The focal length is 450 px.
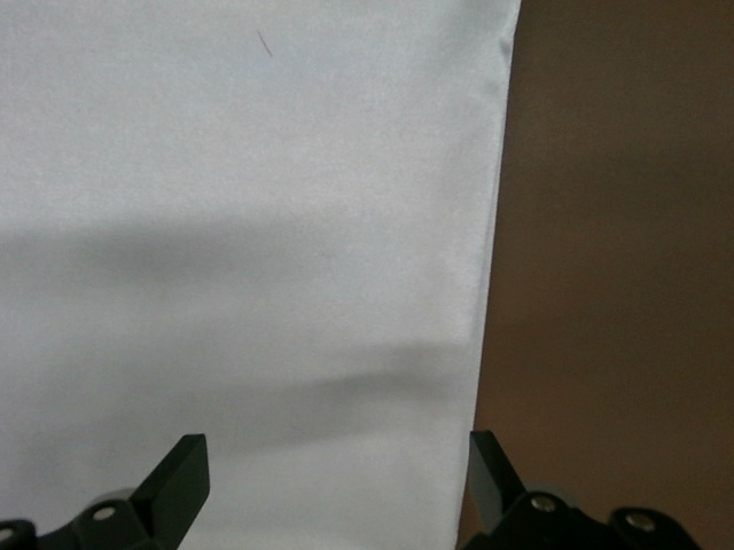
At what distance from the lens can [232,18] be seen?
18.4 cm

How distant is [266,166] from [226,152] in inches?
0.71

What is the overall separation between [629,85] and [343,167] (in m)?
0.14

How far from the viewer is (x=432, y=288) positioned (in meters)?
0.21

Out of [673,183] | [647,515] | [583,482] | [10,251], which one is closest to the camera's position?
[647,515]

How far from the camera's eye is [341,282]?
0.21 metres

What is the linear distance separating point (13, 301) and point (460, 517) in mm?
239

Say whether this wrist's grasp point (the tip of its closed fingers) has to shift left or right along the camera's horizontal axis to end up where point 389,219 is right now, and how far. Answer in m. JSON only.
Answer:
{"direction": "right", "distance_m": 0.020}

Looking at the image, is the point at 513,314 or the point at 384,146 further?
the point at 513,314

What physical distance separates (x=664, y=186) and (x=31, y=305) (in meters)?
0.30

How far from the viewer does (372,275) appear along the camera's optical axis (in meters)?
0.21

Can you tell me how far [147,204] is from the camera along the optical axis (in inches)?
7.62

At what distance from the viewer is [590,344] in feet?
0.75

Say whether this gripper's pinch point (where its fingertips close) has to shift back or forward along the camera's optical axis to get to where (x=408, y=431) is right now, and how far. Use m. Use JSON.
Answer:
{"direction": "forward", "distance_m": 0.058}

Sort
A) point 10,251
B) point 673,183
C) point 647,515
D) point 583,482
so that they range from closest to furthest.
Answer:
point 647,515 < point 10,251 < point 673,183 < point 583,482

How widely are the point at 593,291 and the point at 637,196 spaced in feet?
0.17

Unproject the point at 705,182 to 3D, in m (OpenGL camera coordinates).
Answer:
(0.169, 0.047, -0.221)

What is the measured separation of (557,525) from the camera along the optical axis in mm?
97

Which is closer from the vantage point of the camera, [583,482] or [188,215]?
[188,215]

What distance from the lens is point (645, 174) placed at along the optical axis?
0.22 meters

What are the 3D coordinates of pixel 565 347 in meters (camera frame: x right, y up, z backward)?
(0.101, -0.037, -0.228)

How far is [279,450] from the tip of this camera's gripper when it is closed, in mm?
68

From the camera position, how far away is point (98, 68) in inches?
7.19

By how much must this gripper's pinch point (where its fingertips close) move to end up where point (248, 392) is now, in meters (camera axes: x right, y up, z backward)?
(-0.047, 0.005, -0.048)

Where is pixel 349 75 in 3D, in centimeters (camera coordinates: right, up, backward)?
(-0.9, 8.8, -19.3)

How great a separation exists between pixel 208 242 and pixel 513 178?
14.5cm
